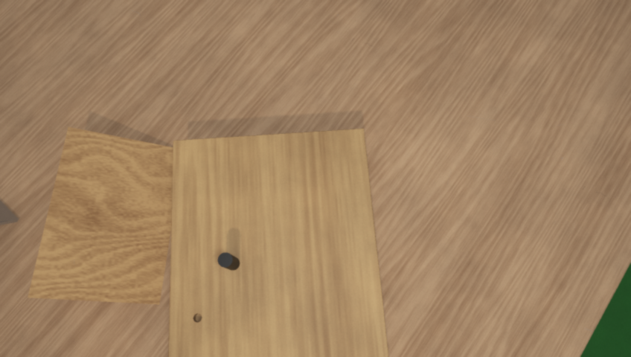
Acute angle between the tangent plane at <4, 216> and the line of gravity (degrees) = 26
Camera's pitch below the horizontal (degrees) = 74
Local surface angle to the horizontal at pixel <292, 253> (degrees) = 0
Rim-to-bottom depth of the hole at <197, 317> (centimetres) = 0.6
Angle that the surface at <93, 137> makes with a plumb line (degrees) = 64
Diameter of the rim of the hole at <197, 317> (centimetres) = 0.6
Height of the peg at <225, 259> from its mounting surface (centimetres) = 3.0
